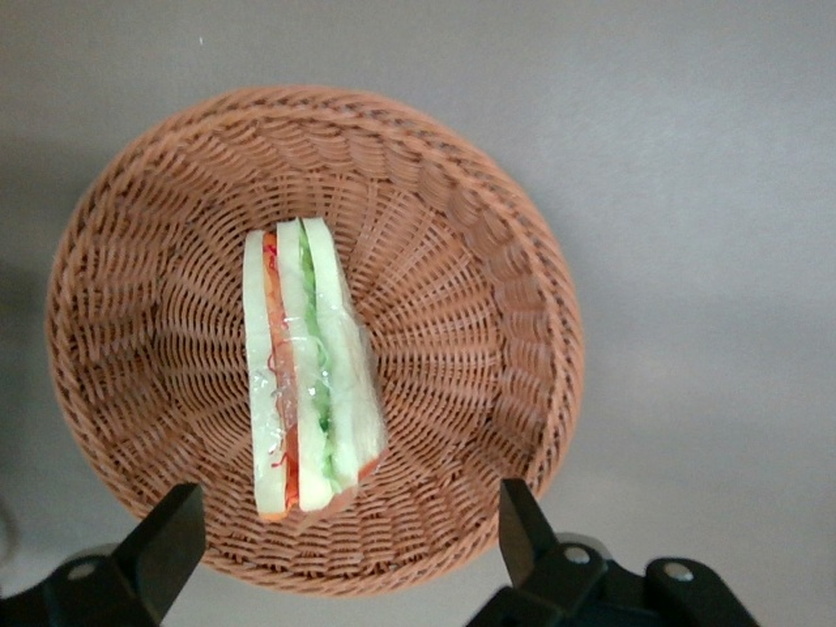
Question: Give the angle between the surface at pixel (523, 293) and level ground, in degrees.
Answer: 66

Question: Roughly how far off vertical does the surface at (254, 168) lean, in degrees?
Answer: 34

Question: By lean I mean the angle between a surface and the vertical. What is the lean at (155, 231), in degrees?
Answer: 23

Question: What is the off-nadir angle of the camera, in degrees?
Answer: 15

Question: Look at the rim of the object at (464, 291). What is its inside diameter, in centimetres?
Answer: 27.1

